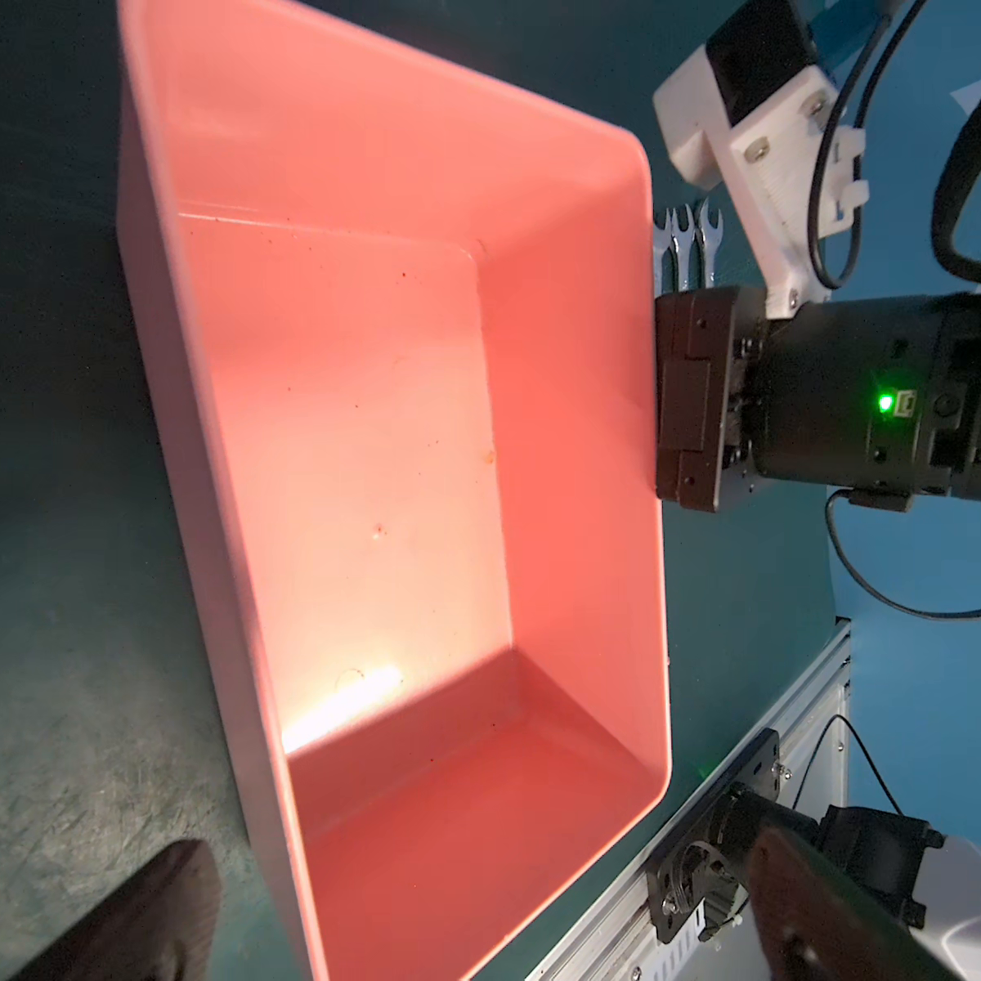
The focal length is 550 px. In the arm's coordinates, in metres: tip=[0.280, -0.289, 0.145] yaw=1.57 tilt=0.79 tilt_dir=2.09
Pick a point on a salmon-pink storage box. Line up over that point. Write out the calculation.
Salmon-pink storage box: at (384, 226)
Where the gripper would land: (244, 632)
Offset right in the picture ~ 0.055 m
Offset up in the picture ~ 0.137 m
Picture right, in the arm's axes = (cos(yaw), sin(yaw)) = (cos(1.57), sin(1.57)) = (0.001, 1.000)
Picture up, in the arm's axes = (-sin(yaw), cos(yaw)) = (-1.000, 0.001)
Move = offset right * picture right + offset up * picture up = 0.055 * (0.001, 1.000) + 0.137 * (-1.000, 0.001) = (-0.137, 0.055) m
New position = tip + move = (0.280, -0.289) + (-0.137, 0.055) = (0.143, -0.234) m
Distance to move = sqrt((-0.137)**2 + 0.055**2) = 0.148 m
Lined up already (within 0.02 m)? 0.148 >= 0.02, so no
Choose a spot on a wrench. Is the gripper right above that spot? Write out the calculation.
Wrench: at (684, 233)
Where the gripper would land: (244, 632)
Offset right in the picture ~ 0.263 m
Offset up in the picture ~ 0.180 m
Picture right, in the arm's axes = (cos(yaw), sin(yaw)) = (cos(1.57), sin(1.57)) = (0.001, 1.000)
Picture up, in the arm's axes = (-sin(yaw), cos(yaw)) = (-1.000, 0.001)
Move = offset right * picture right + offset up * picture up = 0.263 * (0.001, 1.000) + 0.180 * (-1.000, 0.001) = (-0.180, 0.263) m
New position = tip + move = (0.280, -0.289) + (-0.180, 0.263) = (0.100, -0.026) m
Distance to move = sqrt((-0.180)**2 + 0.263**2) = 0.319 m
Lined up (within 0.02 m)? 0.319 >= 0.02, so no
